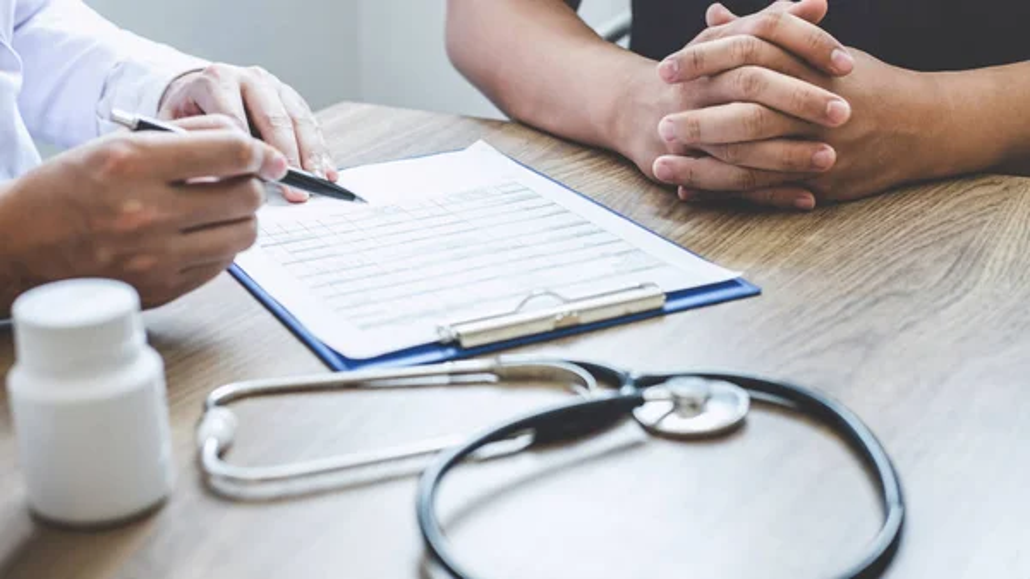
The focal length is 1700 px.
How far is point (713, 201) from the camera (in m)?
0.991
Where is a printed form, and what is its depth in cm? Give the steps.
Pixel: (450, 249)
Opposite edges: (237, 263), (739, 274)
Size in pixels = √((739 − 237)² + (274 − 263)²) = 502 px
Real size ≈ 25.4 cm
Depth = focal length × real size / size in pixels = 1700 × 25.4 / 502 = 86.0 cm
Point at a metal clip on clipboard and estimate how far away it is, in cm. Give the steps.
Pixel: (553, 315)
Opposite edges: (442, 337), (665, 294)
Size in pixels = √((665 − 442)² + (337 − 294)²) = 227 px
Real size ≈ 10.4 cm
Depth = focal length × real size / size in pixels = 1700 × 10.4 / 227 = 77.9 cm
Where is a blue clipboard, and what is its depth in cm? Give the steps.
Pixel: (466, 353)
Opposite edges: (296, 332), (759, 291)
Size in pixels = √((759 − 296)² + (332 − 291)²) = 465 px
Real size ≈ 21.3 cm
Depth = focal length × real size / size in pixels = 1700 × 21.3 / 465 = 77.9 cm
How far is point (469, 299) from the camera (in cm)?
80.6
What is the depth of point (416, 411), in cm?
71.7
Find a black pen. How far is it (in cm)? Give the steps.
Pixel: (287, 181)
Opposite edges: (112, 112), (364, 201)
Size in pixels = √((364 − 112)² + (201 − 112)²) = 267 px
Real size ≈ 13.8 cm
Depth = focal length × real size / size in pixels = 1700 × 13.8 / 267 = 87.9 cm
